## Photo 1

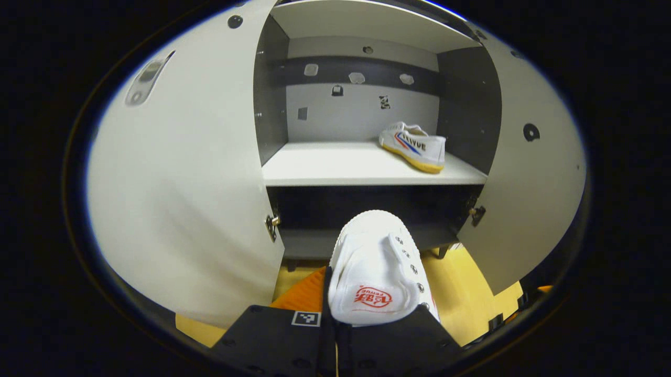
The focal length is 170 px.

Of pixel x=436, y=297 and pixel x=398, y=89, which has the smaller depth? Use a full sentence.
Weighing pixel x=436, y=297 against pixel x=398, y=89 for camera distance, the nearer is pixel x=436, y=297.
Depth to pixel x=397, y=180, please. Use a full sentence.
In camera coordinates, pixel x=397, y=180 has a depth of 26.1 cm.
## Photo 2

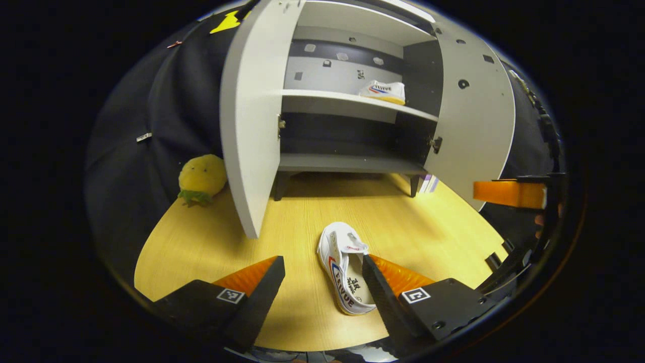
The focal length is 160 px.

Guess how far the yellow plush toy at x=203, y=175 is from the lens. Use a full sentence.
Looking through the camera, the yellow plush toy at x=203, y=175 is about 36.3 cm away.
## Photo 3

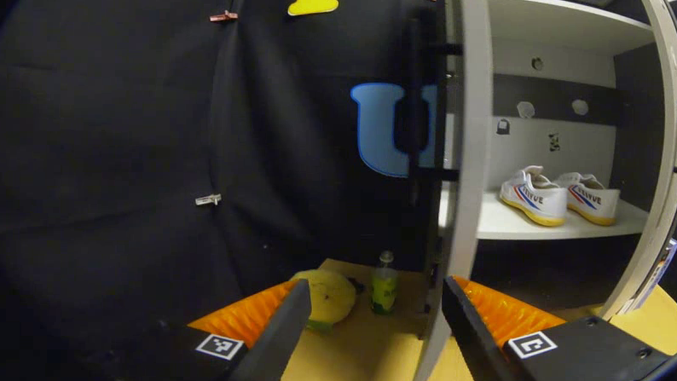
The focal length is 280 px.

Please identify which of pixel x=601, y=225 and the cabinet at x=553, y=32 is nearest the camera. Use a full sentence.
For pixel x=601, y=225 versus the cabinet at x=553, y=32, closer to the camera is pixel x=601, y=225.
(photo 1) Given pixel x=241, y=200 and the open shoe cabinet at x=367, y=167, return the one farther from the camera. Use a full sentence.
Between pixel x=241, y=200 and the open shoe cabinet at x=367, y=167, the object deeper in the scene is the open shoe cabinet at x=367, y=167.
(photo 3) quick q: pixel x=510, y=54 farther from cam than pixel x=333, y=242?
no
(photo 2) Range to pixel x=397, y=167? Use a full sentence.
The distance from the camera to pixel x=397, y=167 is 43.6 cm.
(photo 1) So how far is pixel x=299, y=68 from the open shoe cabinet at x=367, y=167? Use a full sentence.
The real-world distance between pixel x=299, y=68 and the open shoe cabinet at x=367, y=167 is approximately 40.2 cm.
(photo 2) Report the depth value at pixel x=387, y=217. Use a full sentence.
The range from the camera to pixel x=387, y=217 is 41.9 cm.
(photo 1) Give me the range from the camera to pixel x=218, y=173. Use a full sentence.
The estimated depth of pixel x=218, y=173 from the camera is 14.1 cm.
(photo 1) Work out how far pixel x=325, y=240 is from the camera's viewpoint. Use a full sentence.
The camera sees pixel x=325, y=240 at a depth of 36.8 cm.
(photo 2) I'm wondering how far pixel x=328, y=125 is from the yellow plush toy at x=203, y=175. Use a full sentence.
The direct distance between the yellow plush toy at x=203, y=175 and pixel x=328, y=125 works out to 48.7 cm.
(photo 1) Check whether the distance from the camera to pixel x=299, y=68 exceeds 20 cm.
yes
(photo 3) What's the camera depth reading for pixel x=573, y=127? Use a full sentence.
Pixel x=573, y=127 appears at a camera distance of 47.5 cm.
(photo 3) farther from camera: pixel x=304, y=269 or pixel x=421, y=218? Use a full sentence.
Measured from the camera, the farther of pixel x=304, y=269 and pixel x=421, y=218 is pixel x=304, y=269.
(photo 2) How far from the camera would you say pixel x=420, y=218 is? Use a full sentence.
The camera is separated from pixel x=420, y=218 by 41.9 cm.
